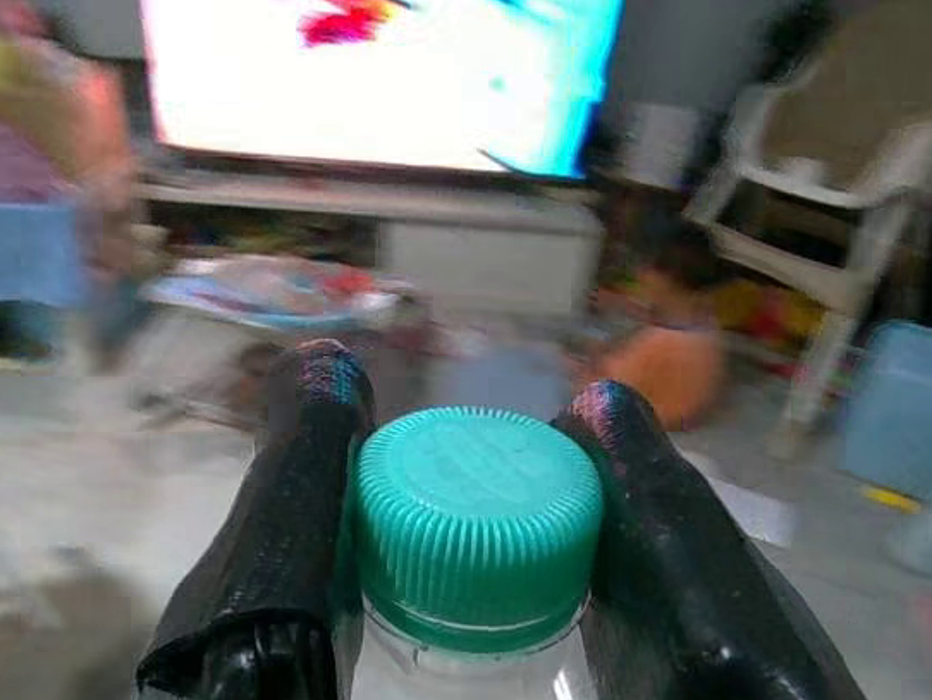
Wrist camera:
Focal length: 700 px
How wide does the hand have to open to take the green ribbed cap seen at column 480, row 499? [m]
0.025m
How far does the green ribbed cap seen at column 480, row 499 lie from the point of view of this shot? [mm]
70mm
